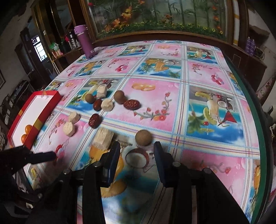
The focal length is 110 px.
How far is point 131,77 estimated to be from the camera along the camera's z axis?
0.864 ft

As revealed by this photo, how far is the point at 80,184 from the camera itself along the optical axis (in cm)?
6.1

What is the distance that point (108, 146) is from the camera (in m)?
0.146

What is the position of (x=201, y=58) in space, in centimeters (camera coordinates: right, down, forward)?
(24.4, -22.2, 30.2)

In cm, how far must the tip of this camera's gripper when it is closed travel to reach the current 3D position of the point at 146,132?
2.6

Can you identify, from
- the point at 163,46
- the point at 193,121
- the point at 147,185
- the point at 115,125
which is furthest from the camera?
the point at 163,46

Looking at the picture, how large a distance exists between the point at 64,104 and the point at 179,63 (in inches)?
14.68

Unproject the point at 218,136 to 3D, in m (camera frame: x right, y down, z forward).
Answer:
(0.132, 0.032, 0.131)

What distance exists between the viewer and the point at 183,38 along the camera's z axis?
83.9 cm

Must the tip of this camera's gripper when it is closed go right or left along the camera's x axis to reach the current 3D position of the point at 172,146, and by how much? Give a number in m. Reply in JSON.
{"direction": "right", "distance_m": 0.049}

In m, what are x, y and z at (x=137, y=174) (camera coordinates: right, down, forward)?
(0.002, 0.076, 0.124)

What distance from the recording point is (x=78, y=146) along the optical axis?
163mm

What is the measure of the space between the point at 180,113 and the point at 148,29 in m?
1.276

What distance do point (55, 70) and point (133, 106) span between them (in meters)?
2.383

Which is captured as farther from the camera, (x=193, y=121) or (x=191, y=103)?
(x=191, y=103)

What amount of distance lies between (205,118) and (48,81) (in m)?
4.071

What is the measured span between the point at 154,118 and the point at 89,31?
1.610 metres

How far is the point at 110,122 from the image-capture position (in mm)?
185

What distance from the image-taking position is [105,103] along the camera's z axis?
20.0cm

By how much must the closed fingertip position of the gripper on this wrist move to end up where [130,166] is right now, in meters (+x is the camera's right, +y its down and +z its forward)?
(-0.010, 0.032, 0.003)

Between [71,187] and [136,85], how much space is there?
227mm

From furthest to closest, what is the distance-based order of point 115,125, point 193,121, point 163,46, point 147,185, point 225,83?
point 163,46
point 225,83
point 115,125
point 193,121
point 147,185

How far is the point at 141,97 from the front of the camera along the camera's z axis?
0.211 m

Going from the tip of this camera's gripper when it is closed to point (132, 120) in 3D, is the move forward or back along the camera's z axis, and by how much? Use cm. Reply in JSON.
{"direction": "forward", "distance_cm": 5.0}

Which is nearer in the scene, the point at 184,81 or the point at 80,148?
the point at 80,148

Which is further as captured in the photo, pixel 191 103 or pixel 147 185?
pixel 191 103

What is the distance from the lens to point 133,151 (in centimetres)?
14.6
